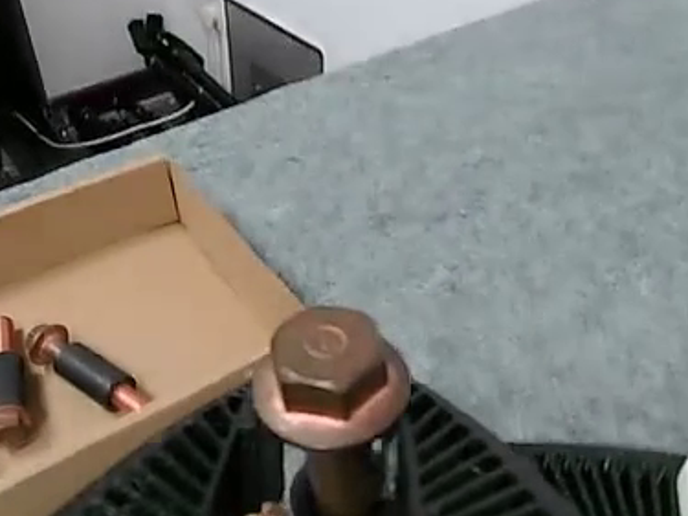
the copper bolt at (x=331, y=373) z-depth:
0.111 m
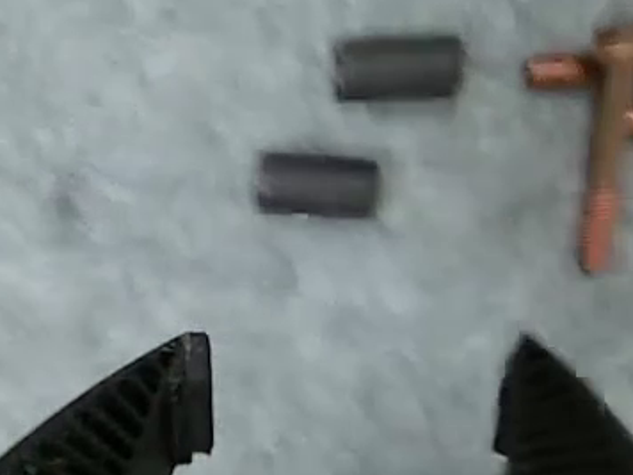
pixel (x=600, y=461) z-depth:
0.102 m
